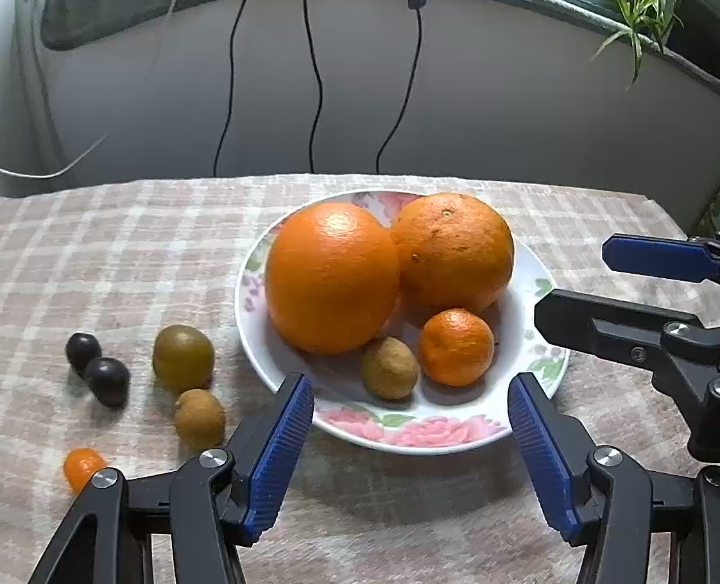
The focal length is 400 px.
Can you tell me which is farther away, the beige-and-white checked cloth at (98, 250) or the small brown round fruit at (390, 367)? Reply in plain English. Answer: Between the beige-and-white checked cloth at (98, 250) and the small brown round fruit at (390, 367), the one lying at greater depth is the beige-and-white checked cloth.
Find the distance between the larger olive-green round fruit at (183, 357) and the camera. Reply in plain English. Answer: Seen from the camera, the larger olive-green round fruit at (183, 357) lies at a depth of 17.4 centimeters.
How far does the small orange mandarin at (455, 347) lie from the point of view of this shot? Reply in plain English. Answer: The camera sees the small orange mandarin at (455, 347) at a depth of 17.5 centimeters.
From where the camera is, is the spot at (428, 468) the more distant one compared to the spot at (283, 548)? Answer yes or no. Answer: Yes.
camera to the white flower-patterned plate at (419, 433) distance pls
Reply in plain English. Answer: The estimated depth of the white flower-patterned plate at (419, 433) from the camera is 15.4 centimeters.
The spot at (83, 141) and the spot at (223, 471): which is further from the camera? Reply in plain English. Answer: Of the spot at (83, 141) and the spot at (223, 471), the more remote from the camera is the spot at (83, 141).
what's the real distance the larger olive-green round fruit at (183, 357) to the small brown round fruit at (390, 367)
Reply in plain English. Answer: The larger olive-green round fruit at (183, 357) and the small brown round fruit at (390, 367) are 9.8 centimeters apart.
